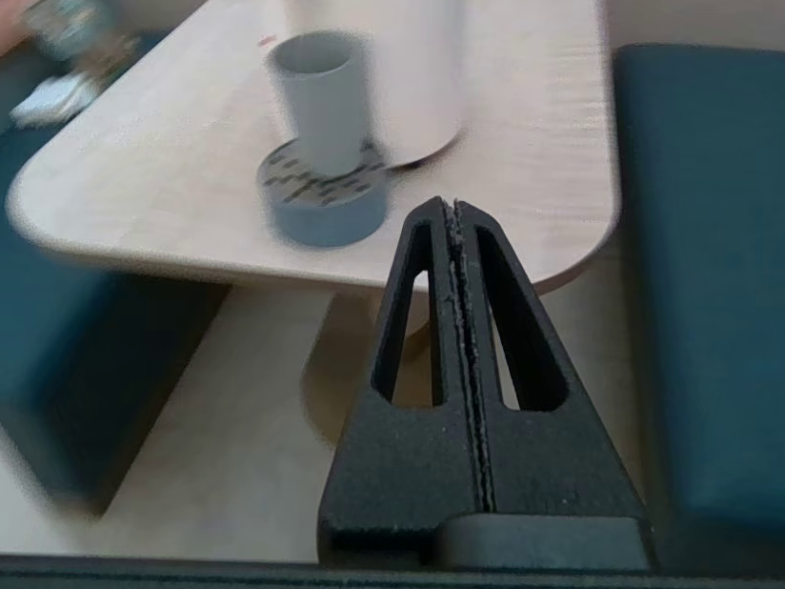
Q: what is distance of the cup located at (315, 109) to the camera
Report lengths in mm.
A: approx. 512 mm
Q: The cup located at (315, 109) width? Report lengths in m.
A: approx. 0.074 m
